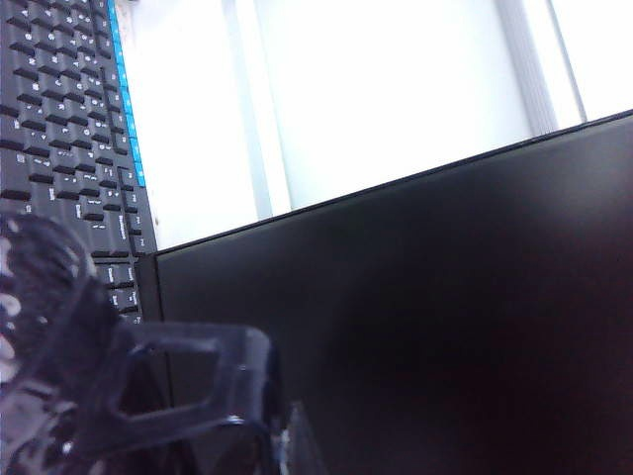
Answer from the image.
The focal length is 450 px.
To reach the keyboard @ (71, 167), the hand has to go left.
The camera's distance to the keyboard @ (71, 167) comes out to 34 centimetres.
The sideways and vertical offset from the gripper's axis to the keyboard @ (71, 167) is 18 centimetres to the left and 5 centimetres down.
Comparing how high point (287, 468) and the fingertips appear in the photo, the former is lower.
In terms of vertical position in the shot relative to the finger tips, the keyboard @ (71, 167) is further up.
